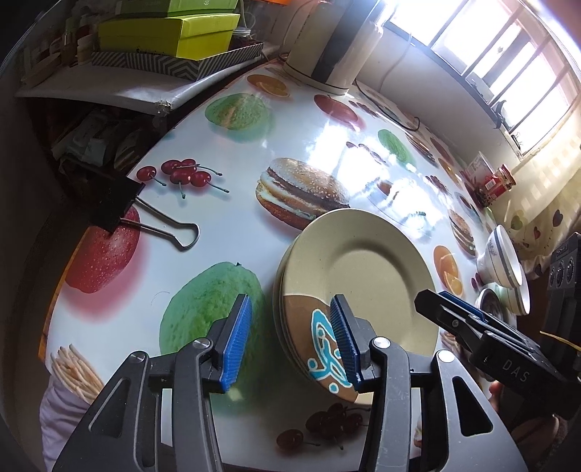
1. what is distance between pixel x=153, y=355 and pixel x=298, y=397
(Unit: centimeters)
10.1
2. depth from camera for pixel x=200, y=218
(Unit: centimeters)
16.2
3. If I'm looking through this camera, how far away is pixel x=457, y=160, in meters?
0.520
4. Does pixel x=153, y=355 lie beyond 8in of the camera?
no
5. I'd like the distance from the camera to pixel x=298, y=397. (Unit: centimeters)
12.8
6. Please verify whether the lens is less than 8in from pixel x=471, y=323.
yes
